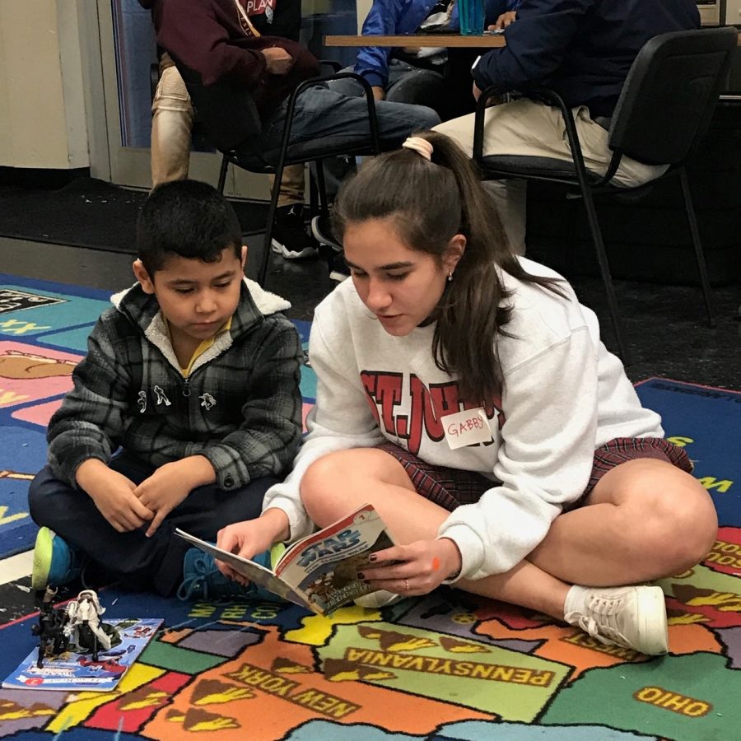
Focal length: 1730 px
the black toy figure @ (50, 628) len (meters)	0.1
